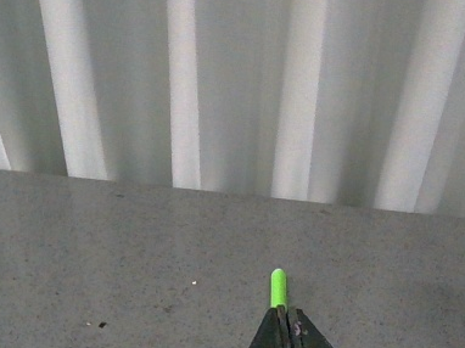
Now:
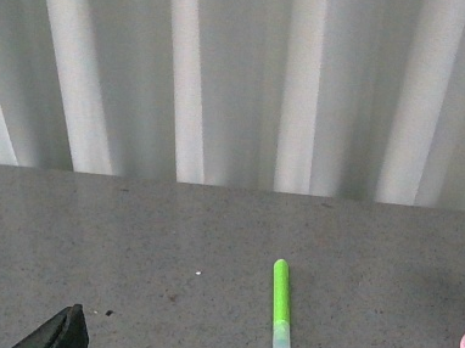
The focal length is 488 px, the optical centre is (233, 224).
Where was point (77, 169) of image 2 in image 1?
[71, 174]
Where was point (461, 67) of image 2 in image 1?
[463, 73]
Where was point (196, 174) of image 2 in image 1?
[192, 179]
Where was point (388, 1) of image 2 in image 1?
[389, 5]
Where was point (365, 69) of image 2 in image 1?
[365, 74]
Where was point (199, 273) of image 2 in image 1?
[194, 282]
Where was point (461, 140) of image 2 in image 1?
[462, 146]
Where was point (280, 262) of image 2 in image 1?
[278, 271]
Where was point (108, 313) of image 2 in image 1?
[102, 325]
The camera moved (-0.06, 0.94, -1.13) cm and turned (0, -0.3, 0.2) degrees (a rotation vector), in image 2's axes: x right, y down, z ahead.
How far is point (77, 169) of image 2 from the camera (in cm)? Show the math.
Match in image 1: (71, 174)
Lens distortion: small
With the camera's turn undone = (71, 174) rotated by (0, 0.3, -0.2) degrees = (74, 175)
Disparity in y = 175 − 169 = 6 px, too small to triangulate
Estimated depth ≈ 72.4 cm
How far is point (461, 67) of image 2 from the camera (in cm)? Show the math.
Match in image 1: (463, 73)
Lens distortion: small
With the camera's turn undone = (463, 73) rotated by (0, 0.3, -0.2) degrees = (466, 72)
Disparity in x = 466 − 461 = 5 px, too small to triangulate
Estimated depth ≈ 57.5 cm
